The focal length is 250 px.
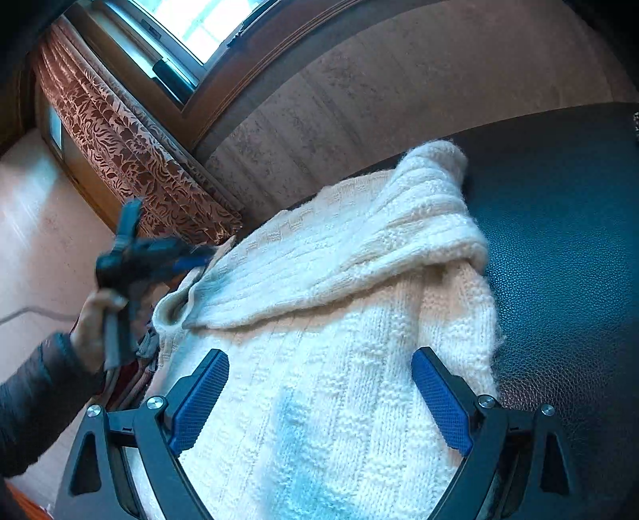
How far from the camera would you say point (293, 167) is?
61.6 centimetres

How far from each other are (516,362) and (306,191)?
0.66m

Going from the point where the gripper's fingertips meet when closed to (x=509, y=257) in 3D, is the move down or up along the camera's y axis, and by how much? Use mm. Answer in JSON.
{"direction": "up", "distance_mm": 46}

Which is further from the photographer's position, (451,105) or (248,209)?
(248,209)

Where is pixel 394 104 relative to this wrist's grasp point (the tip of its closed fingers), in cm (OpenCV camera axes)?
(16.3, -39.7, 28.1)

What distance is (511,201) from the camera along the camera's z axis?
0.440 feet

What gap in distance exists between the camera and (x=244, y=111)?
52.5 centimetres

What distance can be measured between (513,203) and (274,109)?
570 mm

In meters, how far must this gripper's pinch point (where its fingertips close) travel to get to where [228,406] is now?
0.09

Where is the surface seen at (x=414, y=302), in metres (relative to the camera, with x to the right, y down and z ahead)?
(0.050, 0.015, 0.118)

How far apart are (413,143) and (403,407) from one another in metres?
0.54

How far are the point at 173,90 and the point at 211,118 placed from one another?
198 mm

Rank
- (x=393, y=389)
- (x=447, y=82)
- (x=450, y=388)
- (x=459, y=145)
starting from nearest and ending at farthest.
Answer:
(x=450, y=388) < (x=393, y=389) < (x=459, y=145) < (x=447, y=82)

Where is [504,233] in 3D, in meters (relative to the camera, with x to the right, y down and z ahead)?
(0.122, -0.027, 0.124)

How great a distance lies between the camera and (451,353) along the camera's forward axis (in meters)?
0.09

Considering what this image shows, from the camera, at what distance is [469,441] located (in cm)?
4.8

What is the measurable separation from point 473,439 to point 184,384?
0.10m

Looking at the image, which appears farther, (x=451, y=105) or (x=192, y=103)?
(x=192, y=103)

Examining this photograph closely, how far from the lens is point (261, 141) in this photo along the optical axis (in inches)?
22.87

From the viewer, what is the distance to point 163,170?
571 millimetres

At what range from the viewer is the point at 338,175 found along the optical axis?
0.59 meters

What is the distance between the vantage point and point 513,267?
0.11 m

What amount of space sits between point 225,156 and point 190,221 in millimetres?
234

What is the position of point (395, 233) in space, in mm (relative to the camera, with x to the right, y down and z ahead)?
(42, -22, 125)

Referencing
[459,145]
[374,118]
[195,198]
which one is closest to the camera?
[459,145]

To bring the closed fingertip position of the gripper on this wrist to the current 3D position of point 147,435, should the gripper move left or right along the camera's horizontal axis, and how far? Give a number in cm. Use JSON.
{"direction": "left", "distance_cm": 4.9}

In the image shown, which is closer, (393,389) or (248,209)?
(393,389)
